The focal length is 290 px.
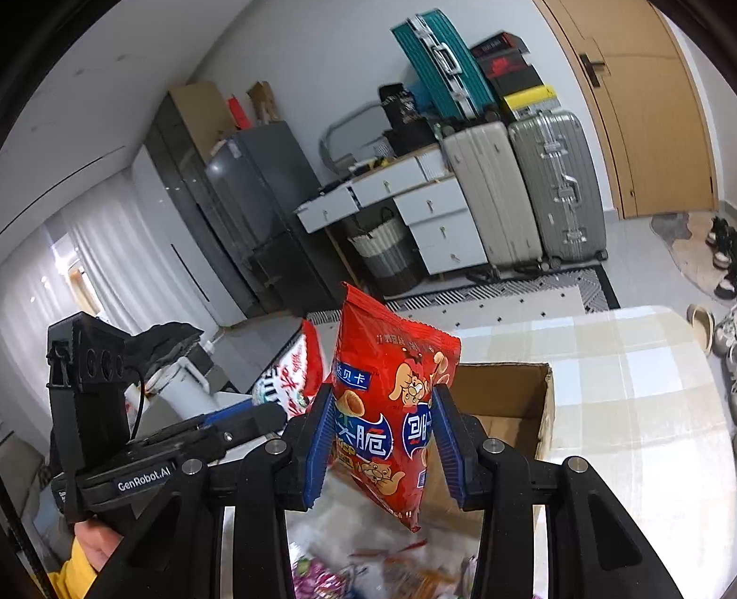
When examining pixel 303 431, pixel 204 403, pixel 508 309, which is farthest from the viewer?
pixel 508 309

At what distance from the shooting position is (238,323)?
3394mm

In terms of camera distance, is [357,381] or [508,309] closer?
[357,381]

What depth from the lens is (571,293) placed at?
113.5 cm

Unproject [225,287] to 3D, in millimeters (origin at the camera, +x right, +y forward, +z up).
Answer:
(-1610, 2993, 153)

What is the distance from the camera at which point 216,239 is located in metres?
2.534

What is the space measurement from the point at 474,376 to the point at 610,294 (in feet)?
3.908

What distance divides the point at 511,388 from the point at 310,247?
1922mm

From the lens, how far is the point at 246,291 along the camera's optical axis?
9.208 feet

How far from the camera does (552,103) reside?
94.5cm

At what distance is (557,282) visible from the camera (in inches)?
49.08

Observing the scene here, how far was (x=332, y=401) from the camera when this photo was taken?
4.04 inches

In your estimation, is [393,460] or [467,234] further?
[467,234]

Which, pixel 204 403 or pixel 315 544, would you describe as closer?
pixel 315 544

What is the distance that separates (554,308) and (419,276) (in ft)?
3.179

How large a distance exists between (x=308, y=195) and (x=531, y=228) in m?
1.571

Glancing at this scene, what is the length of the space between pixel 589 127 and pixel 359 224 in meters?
1.720

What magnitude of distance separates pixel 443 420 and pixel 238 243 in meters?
2.597

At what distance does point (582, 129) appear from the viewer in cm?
90.0

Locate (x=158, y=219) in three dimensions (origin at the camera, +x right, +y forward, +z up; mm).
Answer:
(-2594, 2780, 1034)

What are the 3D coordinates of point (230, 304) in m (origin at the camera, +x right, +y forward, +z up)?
(-1.609, 3.112, -0.035)

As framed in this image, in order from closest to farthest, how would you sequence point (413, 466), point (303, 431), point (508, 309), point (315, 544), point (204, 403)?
point (303, 431), point (413, 466), point (315, 544), point (204, 403), point (508, 309)

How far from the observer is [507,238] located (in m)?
1.430
